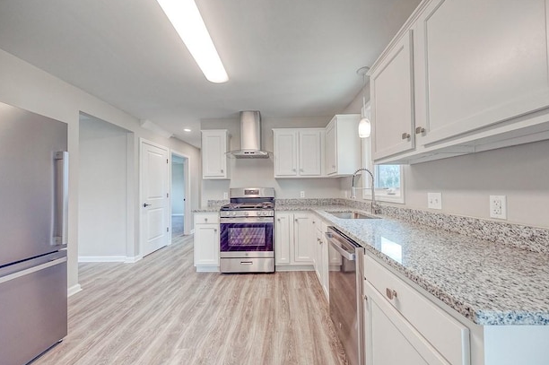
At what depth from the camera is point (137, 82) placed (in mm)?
2668

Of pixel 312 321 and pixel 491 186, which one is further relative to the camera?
pixel 312 321

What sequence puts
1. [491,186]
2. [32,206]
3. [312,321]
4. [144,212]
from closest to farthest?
1. [491,186]
2. [32,206]
3. [312,321]
4. [144,212]

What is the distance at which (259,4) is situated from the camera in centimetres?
156

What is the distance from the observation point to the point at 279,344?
1746 mm

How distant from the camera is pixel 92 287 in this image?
285cm

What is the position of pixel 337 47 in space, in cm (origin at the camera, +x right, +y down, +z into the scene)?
(56, -119, 205)

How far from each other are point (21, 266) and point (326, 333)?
2209mm

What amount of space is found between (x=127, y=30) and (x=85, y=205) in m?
3.28

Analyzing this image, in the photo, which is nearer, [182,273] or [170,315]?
[170,315]

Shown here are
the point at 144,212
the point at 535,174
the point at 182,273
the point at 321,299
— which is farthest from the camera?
the point at 144,212

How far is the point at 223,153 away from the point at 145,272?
6.88 feet

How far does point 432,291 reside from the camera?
650mm

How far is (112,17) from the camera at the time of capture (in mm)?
1669

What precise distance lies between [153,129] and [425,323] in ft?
15.7

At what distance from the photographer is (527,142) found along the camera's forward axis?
96 centimetres

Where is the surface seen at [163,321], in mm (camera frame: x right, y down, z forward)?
(-1010, 1271, 2079)

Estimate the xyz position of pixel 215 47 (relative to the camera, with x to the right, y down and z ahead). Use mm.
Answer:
(-515, -1181, 2027)

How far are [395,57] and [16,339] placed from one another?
9.84 feet

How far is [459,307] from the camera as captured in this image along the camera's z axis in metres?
0.55

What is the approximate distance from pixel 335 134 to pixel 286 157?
890 mm

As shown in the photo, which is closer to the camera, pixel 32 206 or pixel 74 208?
pixel 32 206

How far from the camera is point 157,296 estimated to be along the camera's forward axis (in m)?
2.58
